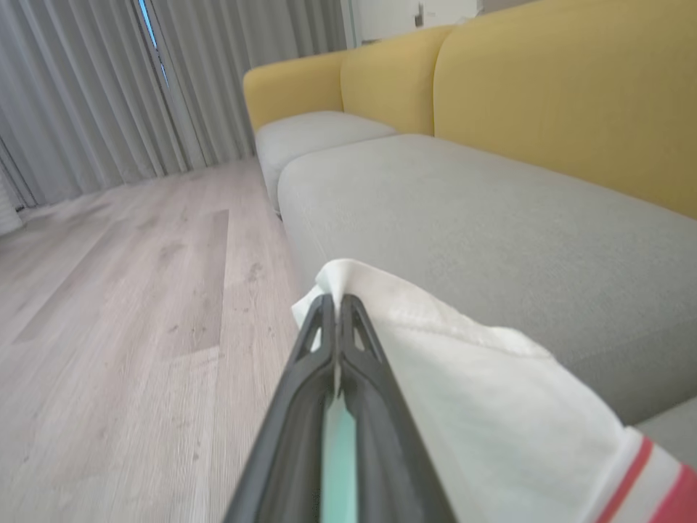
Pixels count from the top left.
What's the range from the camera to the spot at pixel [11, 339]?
1107 millimetres.

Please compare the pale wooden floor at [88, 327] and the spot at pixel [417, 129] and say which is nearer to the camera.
The pale wooden floor at [88, 327].

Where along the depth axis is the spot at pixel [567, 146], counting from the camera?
774 millimetres.

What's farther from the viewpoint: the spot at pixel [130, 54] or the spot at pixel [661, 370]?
The spot at pixel [130, 54].

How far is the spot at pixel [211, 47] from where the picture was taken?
2723 millimetres.

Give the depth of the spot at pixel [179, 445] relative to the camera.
686 millimetres.

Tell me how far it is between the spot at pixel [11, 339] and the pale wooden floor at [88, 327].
283 millimetres.

